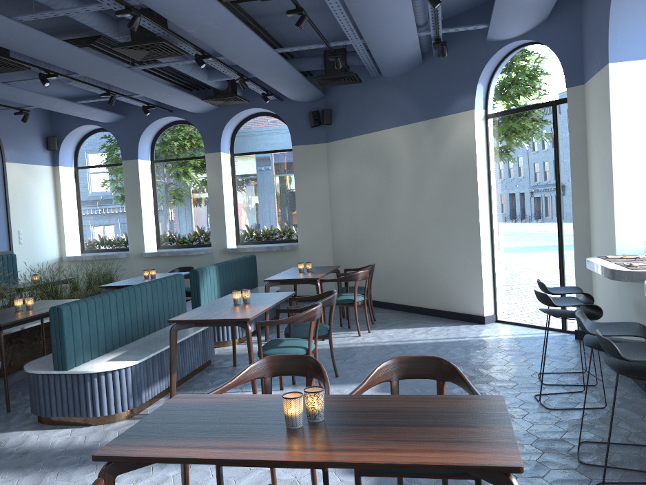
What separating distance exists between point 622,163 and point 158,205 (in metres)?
8.42

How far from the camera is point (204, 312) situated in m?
5.17

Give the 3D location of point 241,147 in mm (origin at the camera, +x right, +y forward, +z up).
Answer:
(-1492, 11141, 1743)

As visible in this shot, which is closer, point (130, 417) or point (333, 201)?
point (130, 417)

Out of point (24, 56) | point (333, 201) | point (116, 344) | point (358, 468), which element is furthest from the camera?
point (333, 201)

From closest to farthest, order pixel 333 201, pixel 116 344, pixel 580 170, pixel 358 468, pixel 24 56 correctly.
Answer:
pixel 358 468 < pixel 116 344 < pixel 580 170 < pixel 24 56 < pixel 333 201

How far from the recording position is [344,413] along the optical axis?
7.92 ft

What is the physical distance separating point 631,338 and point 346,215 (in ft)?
18.0

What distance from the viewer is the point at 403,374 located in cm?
309

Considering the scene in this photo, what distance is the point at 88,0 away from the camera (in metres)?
6.37

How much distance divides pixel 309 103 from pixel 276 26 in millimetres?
2695

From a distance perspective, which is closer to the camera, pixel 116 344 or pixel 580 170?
pixel 116 344

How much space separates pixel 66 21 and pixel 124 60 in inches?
59.0

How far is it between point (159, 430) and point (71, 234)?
10239 mm

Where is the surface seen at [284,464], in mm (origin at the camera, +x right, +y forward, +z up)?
(-124, 1985, -720)

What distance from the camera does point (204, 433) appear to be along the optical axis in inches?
89.6

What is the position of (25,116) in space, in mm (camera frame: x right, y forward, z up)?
(-4796, 9813, 2029)

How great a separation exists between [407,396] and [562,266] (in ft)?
16.2

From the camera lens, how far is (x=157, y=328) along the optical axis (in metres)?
6.11

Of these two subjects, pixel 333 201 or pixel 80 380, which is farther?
pixel 333 201

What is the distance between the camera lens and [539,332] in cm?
704

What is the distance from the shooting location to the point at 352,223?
987 cm

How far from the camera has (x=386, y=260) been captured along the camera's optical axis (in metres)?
9.22
